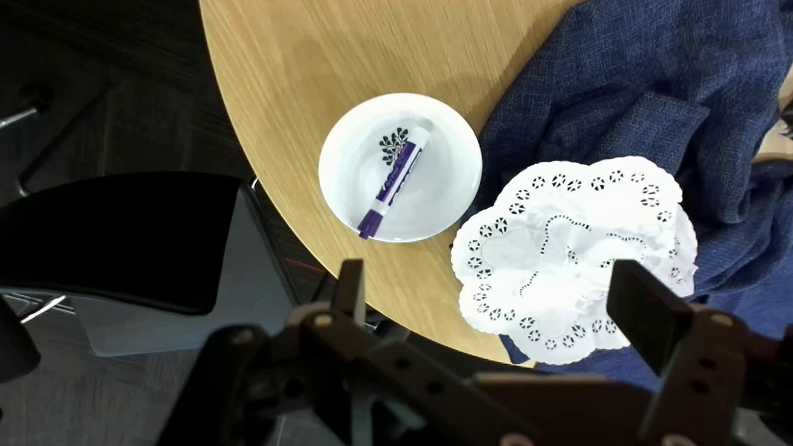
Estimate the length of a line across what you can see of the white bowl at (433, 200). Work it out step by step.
Physical span ≈ 14.9 cm
Edges: (319, 167), (481, 167)
Span in the image = 481 - 319 = 162 px
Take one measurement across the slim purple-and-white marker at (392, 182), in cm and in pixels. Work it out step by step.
Physical span ≈ 11.8 cm
Edges: (361, 237), (424, 128)
Span in the image = sqrt((424 - 361)^2 + (237 - 128)^2) = 126 px
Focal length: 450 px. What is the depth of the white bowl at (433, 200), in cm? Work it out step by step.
Distance = focal length * physical span / span in the image = 450 * 14.9 / 162 = 41.4 cm
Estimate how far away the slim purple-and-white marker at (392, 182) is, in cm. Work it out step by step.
Distance = focal length * physical span / span in the image = 450 * 11.8 / 126 = 42.1 cm
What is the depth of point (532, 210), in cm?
43.1
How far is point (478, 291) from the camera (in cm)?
44.6
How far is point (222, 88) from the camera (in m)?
0.423
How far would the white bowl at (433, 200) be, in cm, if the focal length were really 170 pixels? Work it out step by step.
Distance = focal length * physical span / span in the image = 170 * 14.9 / 162 = 15.6 cm
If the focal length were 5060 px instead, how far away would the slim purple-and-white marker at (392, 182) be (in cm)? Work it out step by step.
Distance = focal length * physical span / span in the image = 5060 * 11.8 / 126 = 473.9 cm
